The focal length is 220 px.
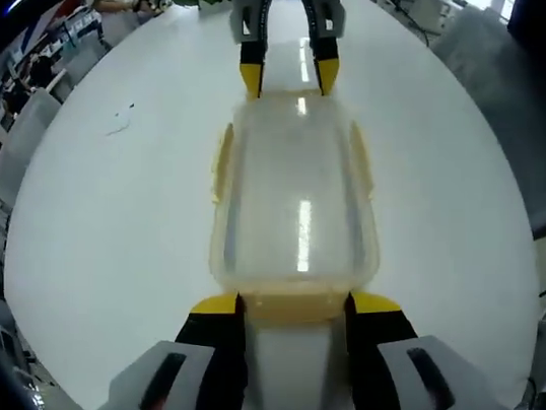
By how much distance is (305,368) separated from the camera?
124mm

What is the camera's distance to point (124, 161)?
0.746ft

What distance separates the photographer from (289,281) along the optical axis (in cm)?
12.5

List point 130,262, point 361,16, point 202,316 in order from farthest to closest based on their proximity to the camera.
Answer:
1. point 361,16
2. point 130,262
3. point 202,316

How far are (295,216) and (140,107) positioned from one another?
12.44 inches

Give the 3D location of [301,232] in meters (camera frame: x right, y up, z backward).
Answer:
(0.018, -0.018, -0.136)

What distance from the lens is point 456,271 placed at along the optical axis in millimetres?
132

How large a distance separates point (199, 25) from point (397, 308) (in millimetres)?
723

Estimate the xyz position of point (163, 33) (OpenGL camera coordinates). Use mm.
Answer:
(-385, 554, -473)

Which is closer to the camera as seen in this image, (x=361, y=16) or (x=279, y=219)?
(x=279, y=219)

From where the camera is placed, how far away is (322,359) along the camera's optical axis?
0.412ft

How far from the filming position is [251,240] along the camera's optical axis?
14.2 centimetres

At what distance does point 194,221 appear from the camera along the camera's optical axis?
18.2 centimetres

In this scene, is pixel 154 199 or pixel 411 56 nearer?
pixel 154 199

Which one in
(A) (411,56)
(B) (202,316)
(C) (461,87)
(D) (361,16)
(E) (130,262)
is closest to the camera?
(B) (202,316)

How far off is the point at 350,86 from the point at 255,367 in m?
0.318

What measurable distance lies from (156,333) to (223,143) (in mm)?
186

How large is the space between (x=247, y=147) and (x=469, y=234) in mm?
228

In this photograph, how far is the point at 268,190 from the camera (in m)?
0.152

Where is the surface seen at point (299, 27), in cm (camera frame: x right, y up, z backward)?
(4.8, 37.3, -33.7)

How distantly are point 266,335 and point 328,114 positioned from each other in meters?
0.216

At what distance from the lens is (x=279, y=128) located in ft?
0.578

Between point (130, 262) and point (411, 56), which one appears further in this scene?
point (411, 56)
